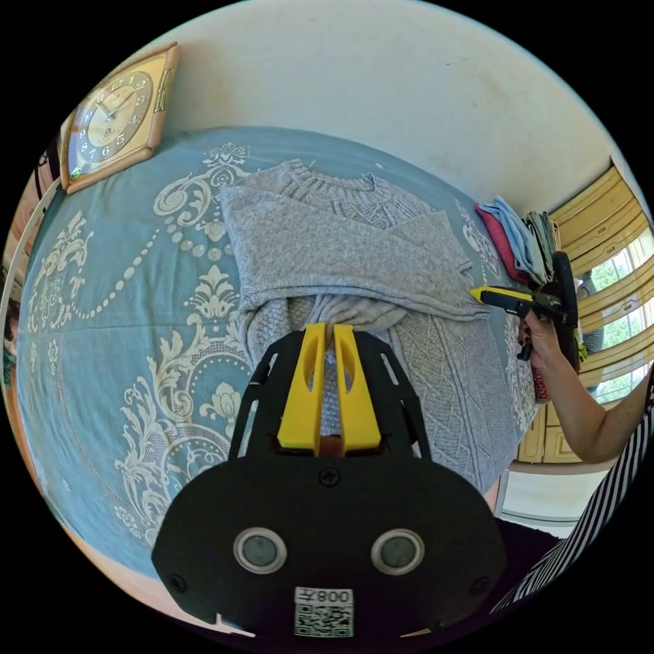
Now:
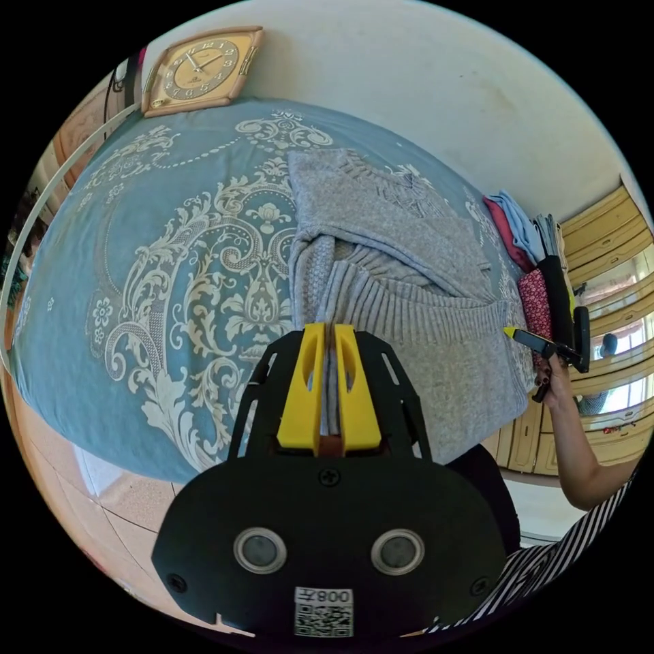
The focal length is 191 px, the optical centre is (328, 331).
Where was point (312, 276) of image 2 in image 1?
hidden
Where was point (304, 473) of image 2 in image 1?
on the gripper
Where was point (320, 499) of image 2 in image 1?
on the gripper
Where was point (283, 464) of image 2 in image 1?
on the gripper
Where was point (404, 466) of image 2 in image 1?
on the gripper
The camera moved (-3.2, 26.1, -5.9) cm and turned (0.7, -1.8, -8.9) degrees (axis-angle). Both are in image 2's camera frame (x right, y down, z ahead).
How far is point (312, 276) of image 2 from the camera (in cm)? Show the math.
In image 1: hidden, so can't triangulate
Depth ≈ 23.9 cm
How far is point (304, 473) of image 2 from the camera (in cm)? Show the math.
In image 1: it moves with the camera, so can't triangulate
Depth ≈ 4.8 cm
